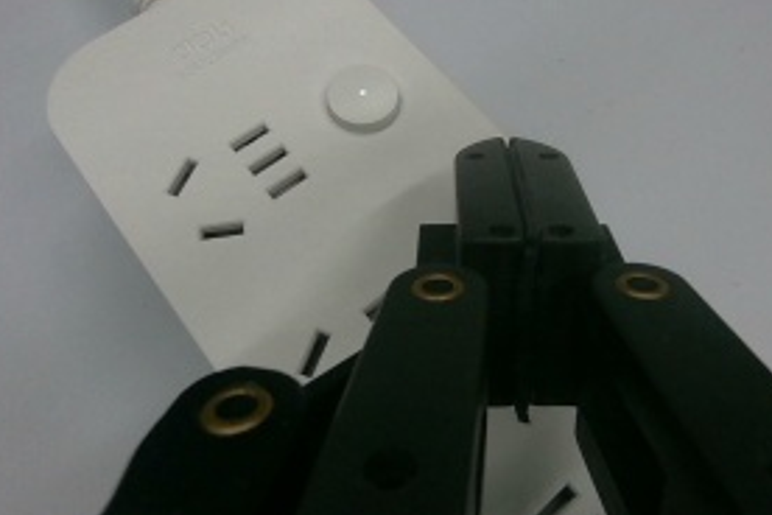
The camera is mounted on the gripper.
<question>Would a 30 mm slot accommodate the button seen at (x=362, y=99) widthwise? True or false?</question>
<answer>True.</answer>
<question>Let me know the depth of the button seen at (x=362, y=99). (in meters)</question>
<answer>0.120 m.</answer>
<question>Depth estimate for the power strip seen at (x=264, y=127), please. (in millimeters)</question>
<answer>119 mm.</answer>
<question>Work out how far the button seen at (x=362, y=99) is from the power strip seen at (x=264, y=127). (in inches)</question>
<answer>0.8 in.</answer>
